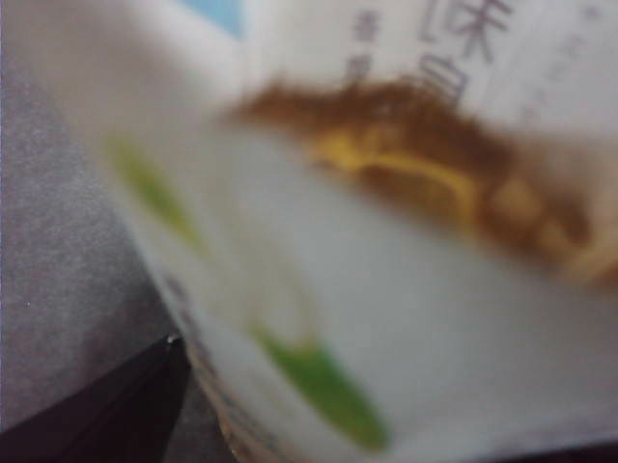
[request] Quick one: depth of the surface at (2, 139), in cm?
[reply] approximately 22.0 centimetres
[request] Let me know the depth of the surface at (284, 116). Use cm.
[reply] approximately 18.8 centimetres
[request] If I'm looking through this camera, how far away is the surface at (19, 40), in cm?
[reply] approximately 25.6 centimetres
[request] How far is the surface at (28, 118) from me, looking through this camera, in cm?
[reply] approximately 22.8 centimetres
